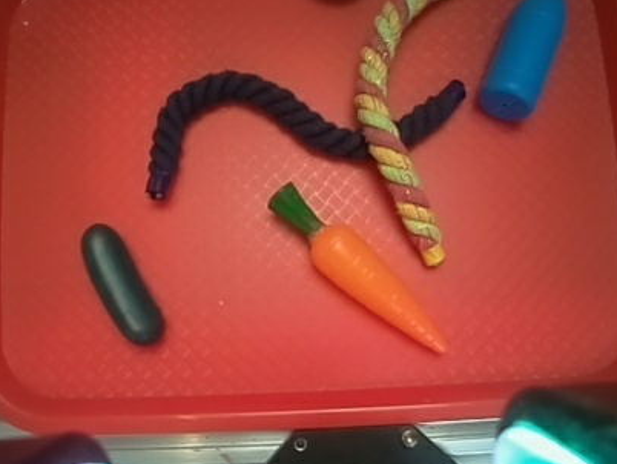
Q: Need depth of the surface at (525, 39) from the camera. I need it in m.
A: Depth: 0.294 m.
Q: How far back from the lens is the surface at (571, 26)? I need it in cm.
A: Close to 32.7 cm.
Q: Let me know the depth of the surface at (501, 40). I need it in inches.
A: It's about 12.1 in away.
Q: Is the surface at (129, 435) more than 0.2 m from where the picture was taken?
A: yes
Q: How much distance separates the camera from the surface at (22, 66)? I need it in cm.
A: Somewhere near 31.8 cm.
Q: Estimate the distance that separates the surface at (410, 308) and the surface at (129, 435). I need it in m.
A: The distance is about 0.176 m.
